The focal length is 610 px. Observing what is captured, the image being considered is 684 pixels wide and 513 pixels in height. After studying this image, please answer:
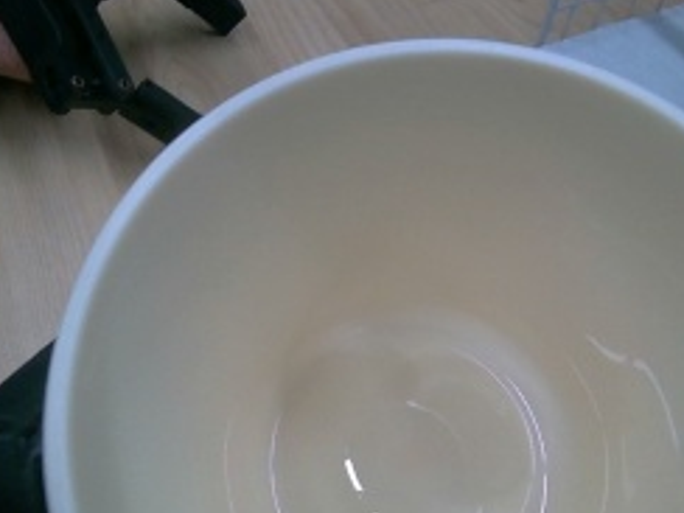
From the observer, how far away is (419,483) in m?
0.111

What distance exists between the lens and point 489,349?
12.1 centimetres

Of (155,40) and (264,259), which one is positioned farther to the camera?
(155,40)

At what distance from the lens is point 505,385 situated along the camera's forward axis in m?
0.118

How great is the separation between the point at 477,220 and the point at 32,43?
0.244 metres

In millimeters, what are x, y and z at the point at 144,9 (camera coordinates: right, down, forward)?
(-120, -150, 382)

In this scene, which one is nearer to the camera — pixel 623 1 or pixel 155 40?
pixel 155 40

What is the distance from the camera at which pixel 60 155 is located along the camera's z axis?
0.313 metres

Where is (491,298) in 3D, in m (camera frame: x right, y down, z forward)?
(0.028, 0.008, 0.113)

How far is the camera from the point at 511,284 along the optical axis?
10.8 centimetres

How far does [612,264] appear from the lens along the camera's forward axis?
92mm

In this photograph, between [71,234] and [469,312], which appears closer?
[469,312]

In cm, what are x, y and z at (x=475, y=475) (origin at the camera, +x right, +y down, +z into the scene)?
(2.5, 4.1, 11.2)

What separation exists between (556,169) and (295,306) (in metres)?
0.048

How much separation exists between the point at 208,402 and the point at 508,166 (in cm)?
5.7

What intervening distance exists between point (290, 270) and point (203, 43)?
1.003 feet

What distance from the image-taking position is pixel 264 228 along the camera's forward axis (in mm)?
91

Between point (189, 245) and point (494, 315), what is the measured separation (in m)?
0.061

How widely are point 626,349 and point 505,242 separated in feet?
0.084

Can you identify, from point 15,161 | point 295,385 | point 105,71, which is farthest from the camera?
point 15,161

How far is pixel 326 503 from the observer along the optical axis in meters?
0.106

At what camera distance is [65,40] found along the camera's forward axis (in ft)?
0.884

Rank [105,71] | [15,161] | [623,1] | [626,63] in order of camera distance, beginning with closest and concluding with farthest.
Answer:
1. [105,71]
2. [15,161]
3. [626,63]
4. [623,1]
